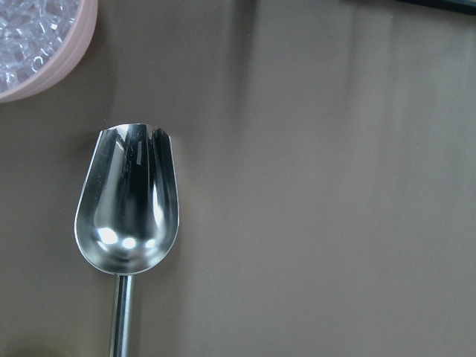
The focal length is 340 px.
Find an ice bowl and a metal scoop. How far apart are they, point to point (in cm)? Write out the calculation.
Ice bowl: at (44, 44), depth ≈ 28.5 cm
Metal scoop: at (129, 200), depth ≈ 32.6 cm
Gap across the image ≈ 14.4 cm
Depth gap = 32.6 − 28.5 = 4.1 cm
Straight-line distance = √(gap across the image² + depth gap²) = √(14.4² + 4.1²) = 15.0 cm
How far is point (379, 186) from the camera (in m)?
0.36
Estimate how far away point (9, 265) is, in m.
0.35
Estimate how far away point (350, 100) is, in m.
0.35
